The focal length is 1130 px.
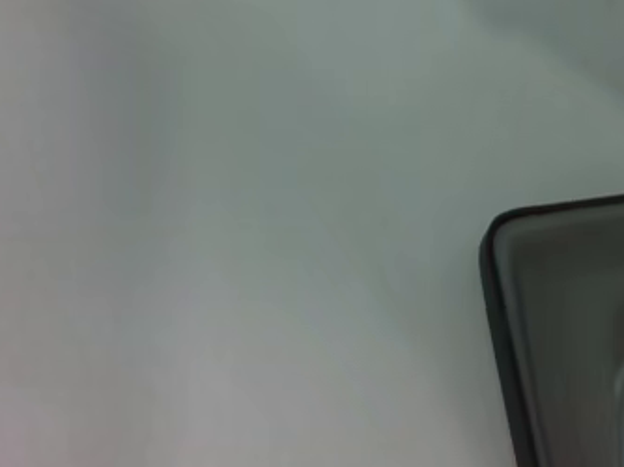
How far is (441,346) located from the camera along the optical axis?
25.3 centimetres

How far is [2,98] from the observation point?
0.880ft

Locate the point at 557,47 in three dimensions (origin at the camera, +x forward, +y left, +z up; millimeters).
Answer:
(274, -61, 46)

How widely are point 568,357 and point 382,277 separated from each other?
0.045m

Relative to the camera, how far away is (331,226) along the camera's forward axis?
26.0 centimetres

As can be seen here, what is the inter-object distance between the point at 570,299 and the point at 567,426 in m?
0.027

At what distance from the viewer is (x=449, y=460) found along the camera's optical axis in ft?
0.809

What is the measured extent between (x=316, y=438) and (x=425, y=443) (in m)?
0.023

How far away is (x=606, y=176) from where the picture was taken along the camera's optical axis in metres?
0.265

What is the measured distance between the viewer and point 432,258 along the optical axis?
0.848 feet

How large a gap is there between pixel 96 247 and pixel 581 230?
0.357 ft

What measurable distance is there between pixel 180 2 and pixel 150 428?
0.330ft

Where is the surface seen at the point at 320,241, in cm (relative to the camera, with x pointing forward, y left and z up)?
(25.9, -0.2, -0.2)

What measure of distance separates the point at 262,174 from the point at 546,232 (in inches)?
2.63

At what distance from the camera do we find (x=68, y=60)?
27.1 cm

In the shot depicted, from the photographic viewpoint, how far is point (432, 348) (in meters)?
0.253

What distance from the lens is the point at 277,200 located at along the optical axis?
0.859 ft

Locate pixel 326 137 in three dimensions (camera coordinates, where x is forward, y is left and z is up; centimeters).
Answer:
(26.6, -0.3, 2.3)
